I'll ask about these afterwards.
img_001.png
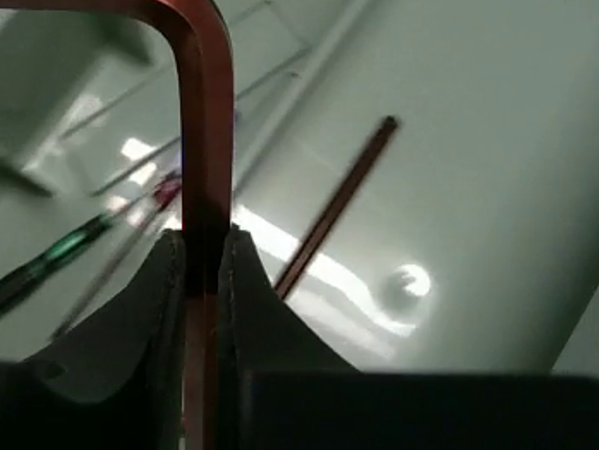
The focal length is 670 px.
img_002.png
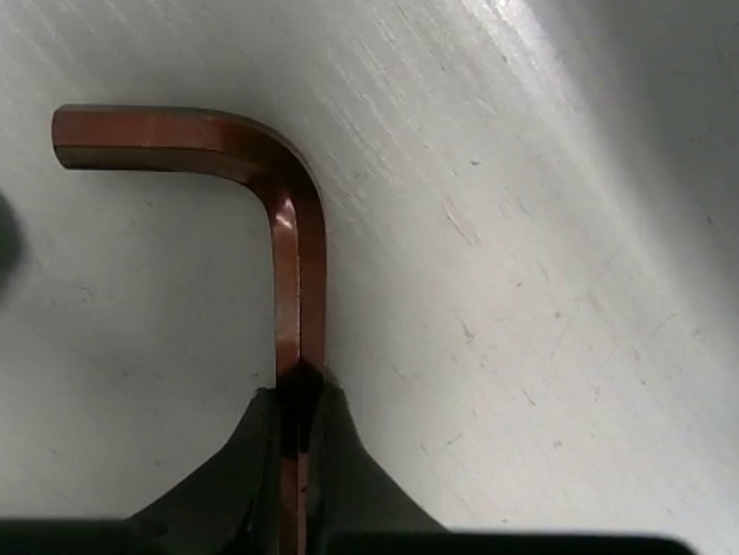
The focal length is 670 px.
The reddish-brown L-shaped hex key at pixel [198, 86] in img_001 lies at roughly 4.6 inches from the camera.
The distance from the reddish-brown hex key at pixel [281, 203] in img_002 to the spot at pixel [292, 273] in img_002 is 0.6 inches.
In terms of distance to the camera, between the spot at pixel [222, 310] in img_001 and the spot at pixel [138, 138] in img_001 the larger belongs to the spot at pixel [138, 138] in img_001.
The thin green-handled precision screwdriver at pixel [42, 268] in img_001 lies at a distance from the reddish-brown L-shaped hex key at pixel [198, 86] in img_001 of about 11.7 inches.
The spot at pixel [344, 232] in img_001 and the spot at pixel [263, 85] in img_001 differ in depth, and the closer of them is the spot at pixel [344, 232] in img_001.
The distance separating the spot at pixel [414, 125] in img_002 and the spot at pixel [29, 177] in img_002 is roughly 2.8 inches.
